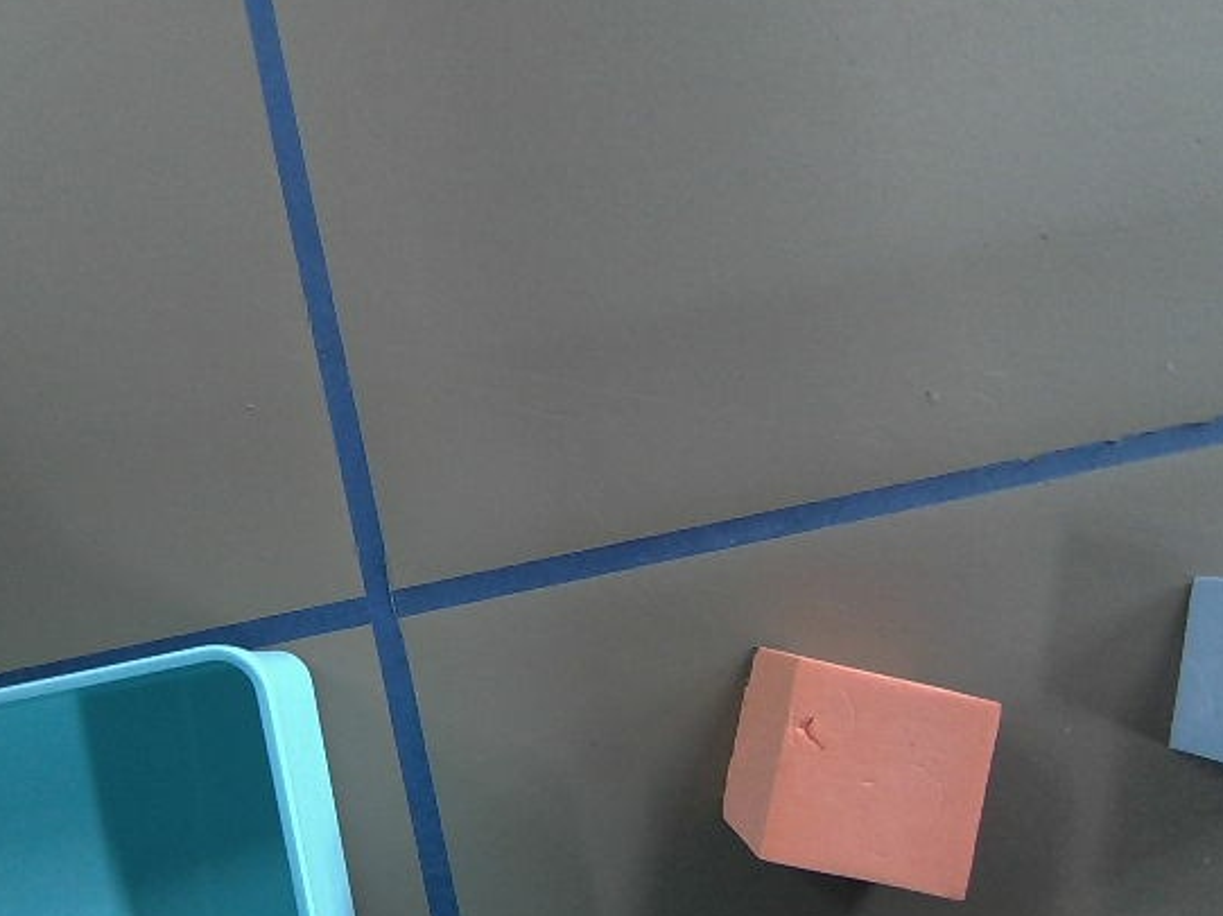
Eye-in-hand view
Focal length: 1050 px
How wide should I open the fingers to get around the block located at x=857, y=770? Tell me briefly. Something like 0.077 metres.
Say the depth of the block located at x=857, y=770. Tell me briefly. I'd estimate 0.310 metres.
